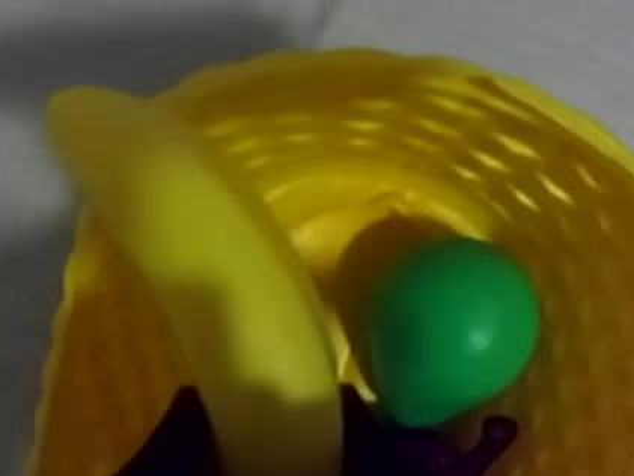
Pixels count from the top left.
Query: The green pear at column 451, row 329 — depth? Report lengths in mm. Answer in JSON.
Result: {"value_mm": 202}
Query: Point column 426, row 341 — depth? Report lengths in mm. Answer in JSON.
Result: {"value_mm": 203}
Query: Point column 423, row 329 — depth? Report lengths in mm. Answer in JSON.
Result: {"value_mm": 204}
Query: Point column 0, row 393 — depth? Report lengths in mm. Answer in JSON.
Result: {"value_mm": 275}
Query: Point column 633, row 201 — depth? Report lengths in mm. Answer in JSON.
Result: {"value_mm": 160}
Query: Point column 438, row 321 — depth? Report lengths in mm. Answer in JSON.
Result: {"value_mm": 202}
